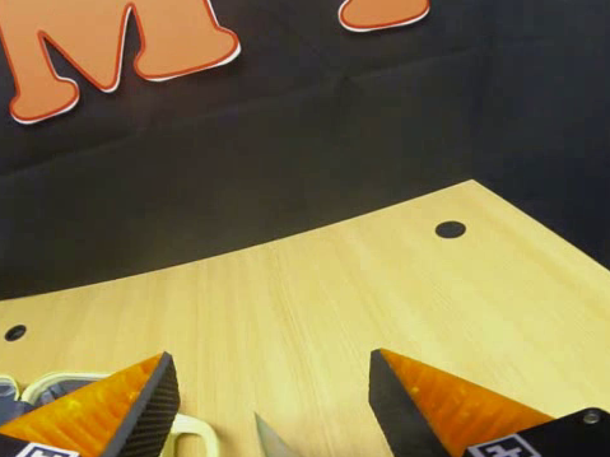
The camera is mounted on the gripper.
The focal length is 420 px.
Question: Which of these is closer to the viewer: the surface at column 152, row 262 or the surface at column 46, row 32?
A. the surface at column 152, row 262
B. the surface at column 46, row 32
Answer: B. the surface at column 46, row 32

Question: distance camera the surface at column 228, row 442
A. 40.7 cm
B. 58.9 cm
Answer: A. 40.7 cm

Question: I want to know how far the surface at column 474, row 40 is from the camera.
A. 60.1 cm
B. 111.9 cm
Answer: A. 60.1 cm

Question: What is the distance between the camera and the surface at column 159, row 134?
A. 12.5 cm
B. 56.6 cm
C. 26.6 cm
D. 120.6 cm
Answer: B. 56.6 cm

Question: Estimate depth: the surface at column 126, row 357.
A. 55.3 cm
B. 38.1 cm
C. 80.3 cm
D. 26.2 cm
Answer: A. 55.3 cm

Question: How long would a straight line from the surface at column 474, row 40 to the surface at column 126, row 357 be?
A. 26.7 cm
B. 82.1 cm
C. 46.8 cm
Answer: B. 82.1 cm

